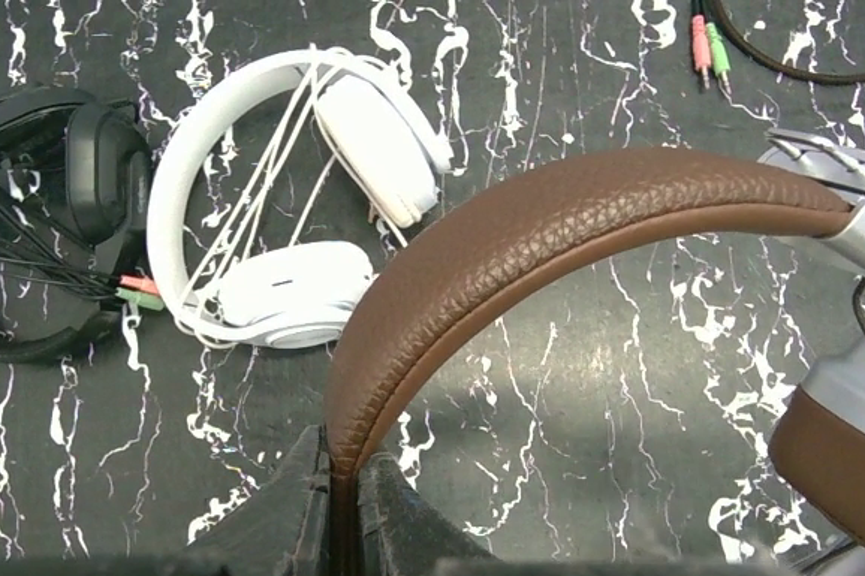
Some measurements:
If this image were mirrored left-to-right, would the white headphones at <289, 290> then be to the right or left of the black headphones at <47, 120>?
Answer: Left
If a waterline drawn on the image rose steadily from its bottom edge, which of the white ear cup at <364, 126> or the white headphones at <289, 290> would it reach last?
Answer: The white ear cup
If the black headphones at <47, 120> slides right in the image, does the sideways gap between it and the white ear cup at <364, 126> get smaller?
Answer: Yes
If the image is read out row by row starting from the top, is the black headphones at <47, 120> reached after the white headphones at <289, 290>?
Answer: No
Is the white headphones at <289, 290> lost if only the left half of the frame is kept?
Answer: No
